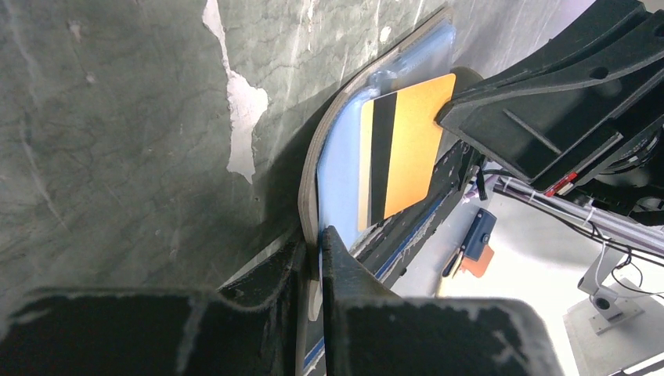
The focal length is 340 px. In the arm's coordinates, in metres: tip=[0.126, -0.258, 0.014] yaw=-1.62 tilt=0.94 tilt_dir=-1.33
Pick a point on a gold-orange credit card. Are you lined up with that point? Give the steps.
Gold-orange credit card: pixel (399, 129)
Where the gripper would land if it went straight down: (296, 217)
Offset right in the picture ≈ 0.059 m
Offset up in the picture ≈ 0.026 m
Picture right, in the arm's axes = (cos(yaw), sin(yaw)) = (cos(-1.62), sin(-1.62)) = (-0.049, -0.999)
Picture up, in the arm's axes = (-sin(yaw), cos(yaw)) = (0.999, -0.049)
Move = offset right × picture right + offset up × picture up = 0.059 × (-0.049, -0.999) + 0.026 × (0.999, -0.049) = (0.023, -0.060) m
Target = tip + move = (0.126, -0.258) + (0.023, -0.060) = (0.149, -0.318) m
Distance to move = √(0.023² + (-0.060)²) = 0.064 m
Lined up (within 0.02 m)? 0.064 ≥ 0.02, so no
